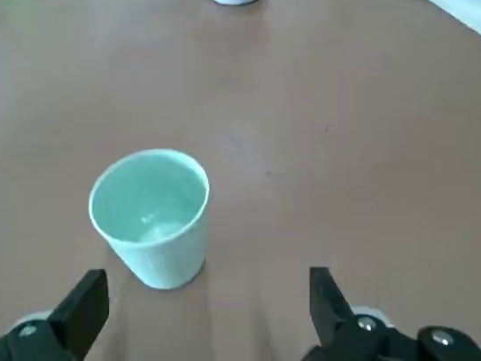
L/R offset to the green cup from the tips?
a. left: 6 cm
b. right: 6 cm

a.

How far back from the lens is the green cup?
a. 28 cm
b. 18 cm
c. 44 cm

a.

